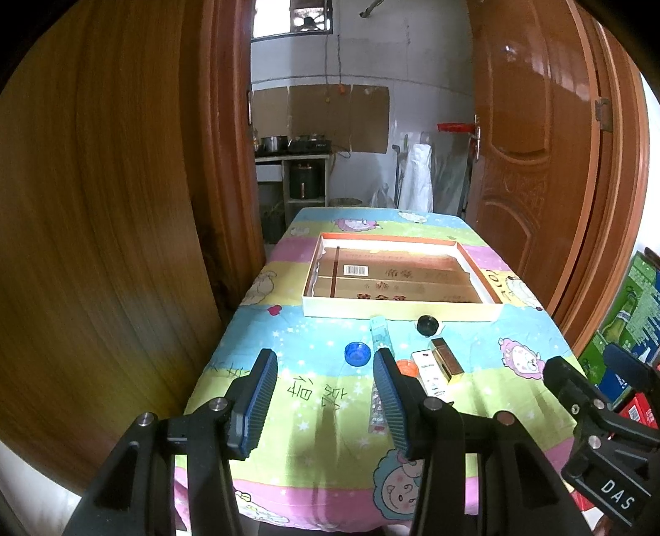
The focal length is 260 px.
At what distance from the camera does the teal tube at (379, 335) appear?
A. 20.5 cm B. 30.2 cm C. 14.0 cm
B.
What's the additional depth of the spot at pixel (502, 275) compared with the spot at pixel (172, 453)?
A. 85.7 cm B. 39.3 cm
B.
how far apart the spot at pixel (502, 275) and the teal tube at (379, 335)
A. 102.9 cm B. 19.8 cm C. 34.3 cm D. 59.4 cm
C.
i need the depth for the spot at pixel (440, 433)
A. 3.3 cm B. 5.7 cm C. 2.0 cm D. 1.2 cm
B.
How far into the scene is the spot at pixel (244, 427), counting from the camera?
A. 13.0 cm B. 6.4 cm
B.
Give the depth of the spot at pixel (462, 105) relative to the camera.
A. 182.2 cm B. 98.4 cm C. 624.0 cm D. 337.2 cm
A.
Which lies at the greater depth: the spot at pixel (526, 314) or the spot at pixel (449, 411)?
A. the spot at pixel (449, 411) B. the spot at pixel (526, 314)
B.
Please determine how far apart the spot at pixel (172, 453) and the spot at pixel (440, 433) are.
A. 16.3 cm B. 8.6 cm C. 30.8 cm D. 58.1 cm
B.
